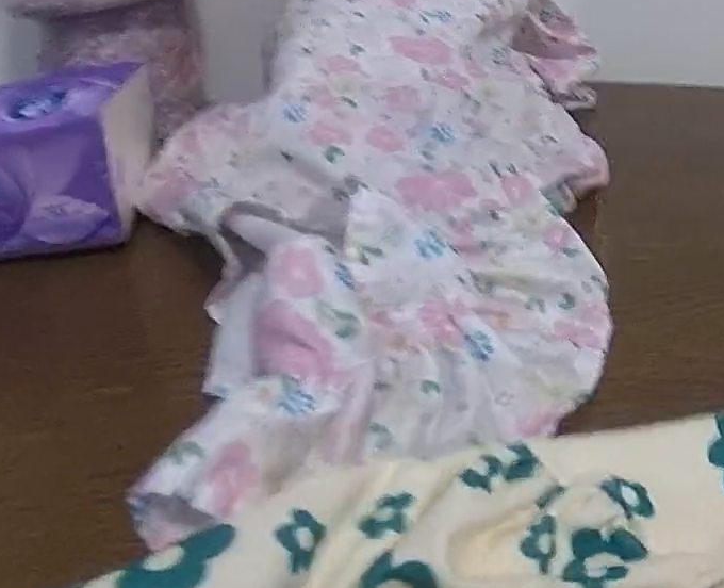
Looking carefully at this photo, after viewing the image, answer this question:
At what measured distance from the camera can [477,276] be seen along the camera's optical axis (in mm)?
268

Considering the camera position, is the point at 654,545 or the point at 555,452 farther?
the point at 555,452

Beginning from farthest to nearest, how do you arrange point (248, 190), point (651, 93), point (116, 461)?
point (651, 93) → point (248, 190) → point (116, 461)

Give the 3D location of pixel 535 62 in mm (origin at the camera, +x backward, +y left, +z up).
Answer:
(-505, -111, 156)

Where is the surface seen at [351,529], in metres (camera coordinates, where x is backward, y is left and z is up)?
(-0.176, 0.003, -0.053)

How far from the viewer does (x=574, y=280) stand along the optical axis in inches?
10.95

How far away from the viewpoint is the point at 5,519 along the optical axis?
21.5cm

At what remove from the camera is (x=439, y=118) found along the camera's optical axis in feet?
1.097

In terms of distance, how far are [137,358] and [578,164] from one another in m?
0.222

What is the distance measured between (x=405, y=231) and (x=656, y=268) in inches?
5.04

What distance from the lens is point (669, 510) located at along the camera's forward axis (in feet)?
0.627

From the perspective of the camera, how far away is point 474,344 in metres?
0.245

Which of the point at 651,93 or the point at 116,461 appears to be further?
the point at 651,93

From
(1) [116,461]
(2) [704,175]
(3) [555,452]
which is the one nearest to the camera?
(3) [555,452]

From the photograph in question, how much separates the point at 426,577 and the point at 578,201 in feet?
0.859

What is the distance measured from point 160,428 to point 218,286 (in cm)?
8.8

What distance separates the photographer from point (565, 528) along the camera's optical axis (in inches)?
7.09

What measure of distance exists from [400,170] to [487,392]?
0.383 feet

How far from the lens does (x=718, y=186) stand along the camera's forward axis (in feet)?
1.350

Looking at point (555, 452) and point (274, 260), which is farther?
point (274, 260)

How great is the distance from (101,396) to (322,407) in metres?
0.095

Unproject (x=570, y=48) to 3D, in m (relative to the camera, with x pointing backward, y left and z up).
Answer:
(-0.508, -0.136, 0.169)

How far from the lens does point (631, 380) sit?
0.262 m
